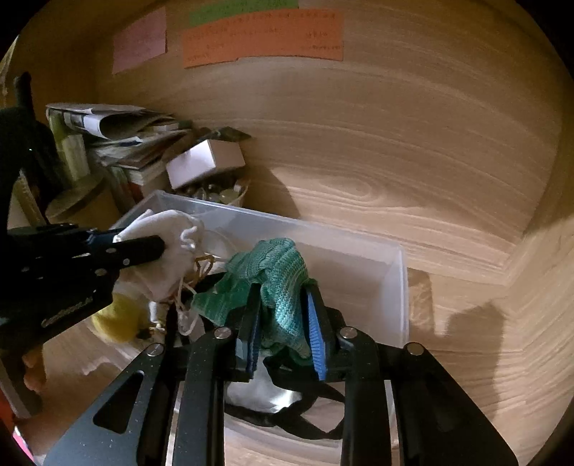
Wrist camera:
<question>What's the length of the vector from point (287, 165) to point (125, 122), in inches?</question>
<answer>Straight line: 8.7 inches.</answer>
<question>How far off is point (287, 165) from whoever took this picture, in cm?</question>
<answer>Roughly 26.7 centimetres.</answer>
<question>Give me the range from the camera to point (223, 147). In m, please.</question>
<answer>Approximately 0.229 metres.</answer>
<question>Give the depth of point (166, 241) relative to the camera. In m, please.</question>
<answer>Point (166, 241) sits about 0.141 metres away.</answer>
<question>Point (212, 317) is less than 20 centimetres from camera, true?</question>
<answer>yes</answer>
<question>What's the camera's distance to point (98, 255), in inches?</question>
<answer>Its depth is about 3.8 inches.</answer>
